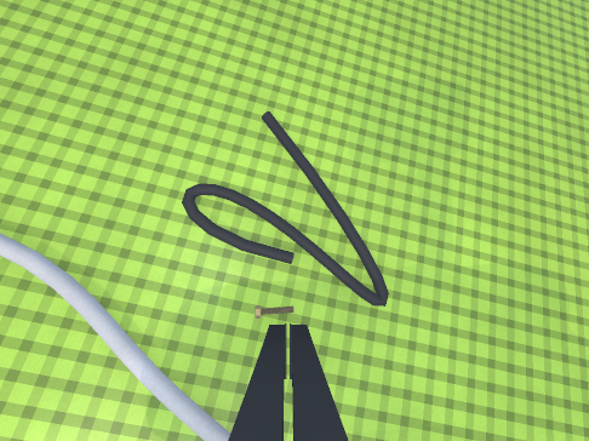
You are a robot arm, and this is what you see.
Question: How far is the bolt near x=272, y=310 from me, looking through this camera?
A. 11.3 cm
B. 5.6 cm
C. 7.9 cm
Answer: A

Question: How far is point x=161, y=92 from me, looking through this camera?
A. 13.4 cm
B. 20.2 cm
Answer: A

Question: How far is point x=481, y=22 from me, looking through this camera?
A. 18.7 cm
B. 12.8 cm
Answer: A

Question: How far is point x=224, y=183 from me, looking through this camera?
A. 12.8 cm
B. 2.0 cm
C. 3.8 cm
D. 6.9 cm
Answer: A

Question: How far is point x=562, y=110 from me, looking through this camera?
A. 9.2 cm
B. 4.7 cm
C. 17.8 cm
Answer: C

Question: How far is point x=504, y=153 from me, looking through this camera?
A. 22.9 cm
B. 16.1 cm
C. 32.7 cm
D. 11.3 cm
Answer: B

